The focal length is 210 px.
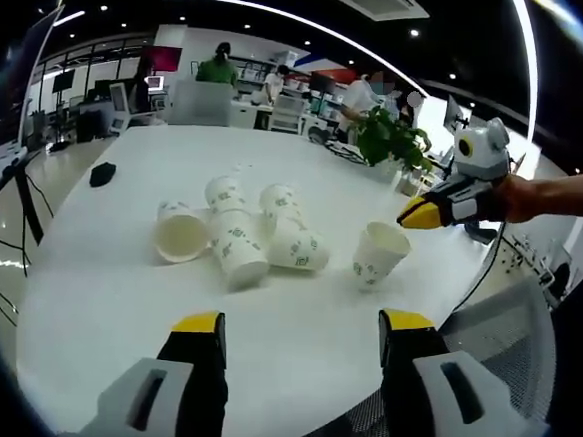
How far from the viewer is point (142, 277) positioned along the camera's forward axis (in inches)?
8.79

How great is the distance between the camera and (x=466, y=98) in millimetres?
3038

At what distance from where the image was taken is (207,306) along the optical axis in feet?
0.737

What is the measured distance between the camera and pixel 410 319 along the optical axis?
85 millimetres

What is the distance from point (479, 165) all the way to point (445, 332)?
0.929 feet

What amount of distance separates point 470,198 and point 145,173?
2.128 feet

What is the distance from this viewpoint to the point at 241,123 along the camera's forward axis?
254.5cm

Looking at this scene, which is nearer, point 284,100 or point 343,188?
point 343,188

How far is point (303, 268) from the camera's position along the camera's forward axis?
290 millimetres

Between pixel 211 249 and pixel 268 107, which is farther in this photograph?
pixel 268 107

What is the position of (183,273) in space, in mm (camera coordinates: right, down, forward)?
(-147, 74, 253)

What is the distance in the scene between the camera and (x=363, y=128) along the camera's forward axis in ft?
2.618

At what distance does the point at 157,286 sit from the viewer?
0.222 metres

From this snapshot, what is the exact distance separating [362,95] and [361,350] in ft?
5.861

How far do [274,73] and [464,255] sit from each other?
4048 mm

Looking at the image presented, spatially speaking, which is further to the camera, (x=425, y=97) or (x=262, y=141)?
(x=425, y=97)

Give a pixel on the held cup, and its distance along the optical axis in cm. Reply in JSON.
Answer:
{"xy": [379, 253], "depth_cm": 24.8}

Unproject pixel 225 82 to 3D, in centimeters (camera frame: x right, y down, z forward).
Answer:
(-70.3, -140.0, 178.6)
